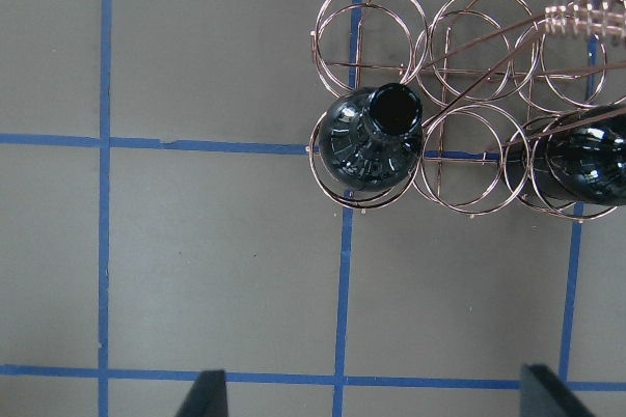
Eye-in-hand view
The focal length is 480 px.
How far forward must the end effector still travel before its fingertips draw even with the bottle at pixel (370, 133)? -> About 0.091 m, forward only.
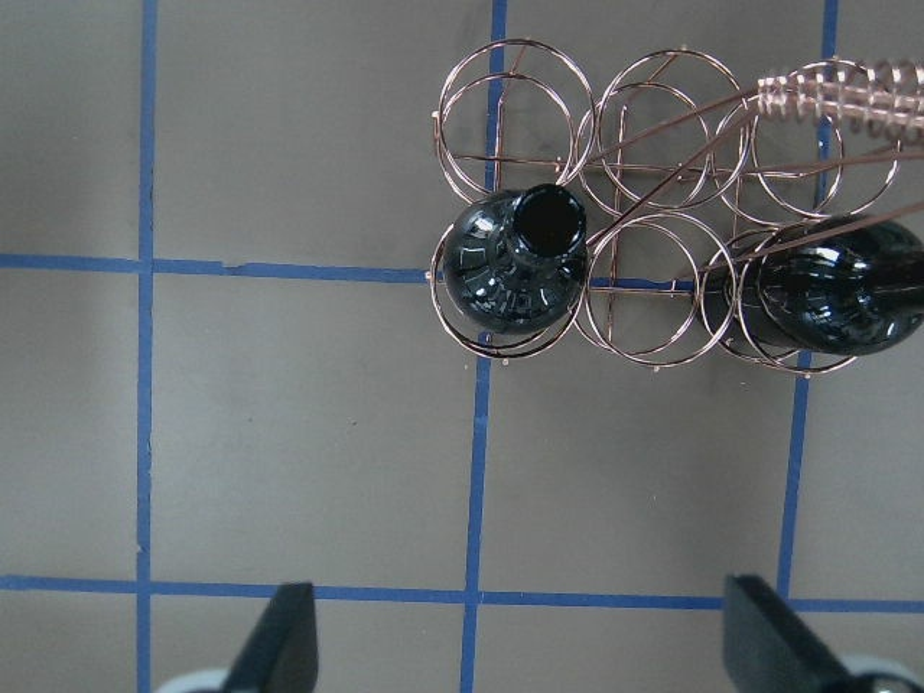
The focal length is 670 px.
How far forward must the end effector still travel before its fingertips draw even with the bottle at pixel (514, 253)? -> About 0.086 m, forward only.
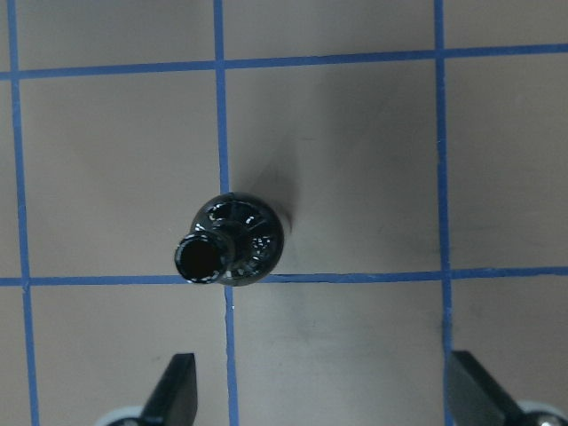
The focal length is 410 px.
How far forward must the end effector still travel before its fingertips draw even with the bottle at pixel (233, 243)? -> About 0.089 m, forward only.
